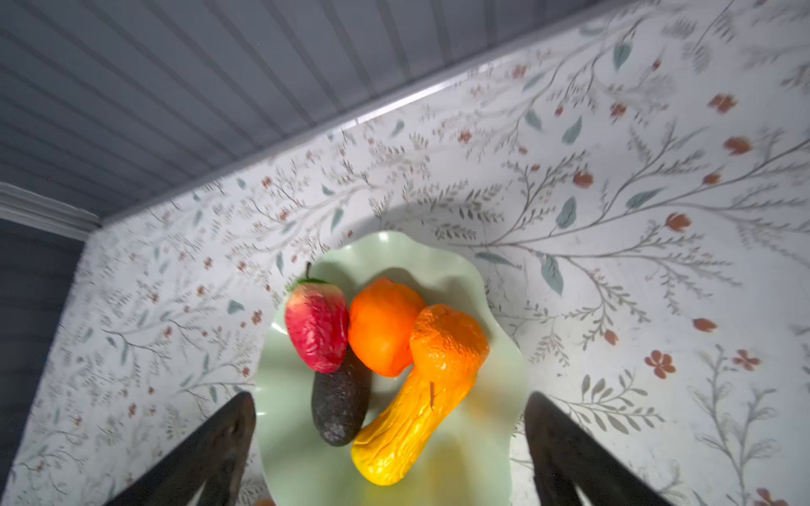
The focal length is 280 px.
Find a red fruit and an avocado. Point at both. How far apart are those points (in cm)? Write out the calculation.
Red fruit: at (316, 315), depth ~ 22.5 cm
Avocado: at (341, 388), depth ~ 24.0 cm
Offset across the image ~ 6.4 cm
Depth offset = 24.0 - 22.5 = 1.5 cm
Distance = sqrt(offset across the image**2 + depth offset**2) = sqrt(6.4**2 + 1.5**2) = 6.6 cm
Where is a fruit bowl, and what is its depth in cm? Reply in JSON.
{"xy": [460, 473], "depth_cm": 20.2}
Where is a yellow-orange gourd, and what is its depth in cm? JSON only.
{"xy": [448, 340], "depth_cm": 18.0}
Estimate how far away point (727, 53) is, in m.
0.25
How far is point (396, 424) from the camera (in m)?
0.22
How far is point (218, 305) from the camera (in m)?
0.40
